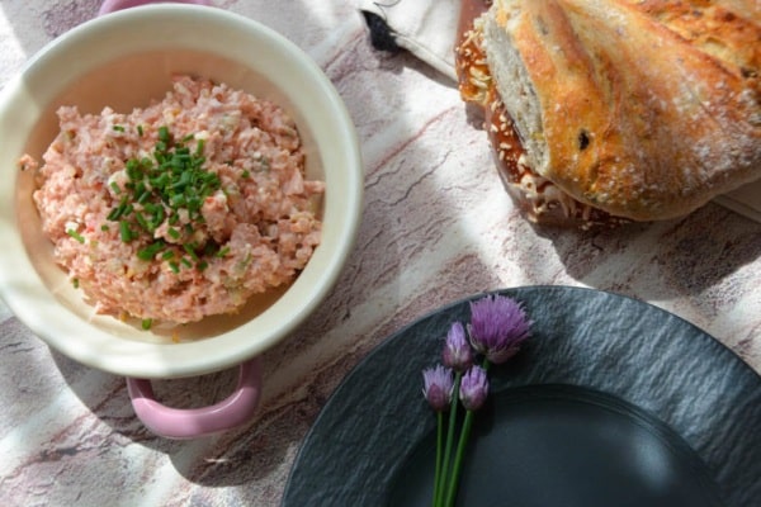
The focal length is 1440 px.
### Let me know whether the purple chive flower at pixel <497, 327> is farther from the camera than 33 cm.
yes

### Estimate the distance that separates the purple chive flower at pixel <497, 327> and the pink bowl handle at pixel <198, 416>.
14.7 cm

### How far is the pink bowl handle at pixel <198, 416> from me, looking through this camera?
67.6 cm

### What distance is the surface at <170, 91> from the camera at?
71.7 cm

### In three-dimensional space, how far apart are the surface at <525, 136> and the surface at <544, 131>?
2.4 cm

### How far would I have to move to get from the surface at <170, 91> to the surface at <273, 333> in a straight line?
13.9 cm

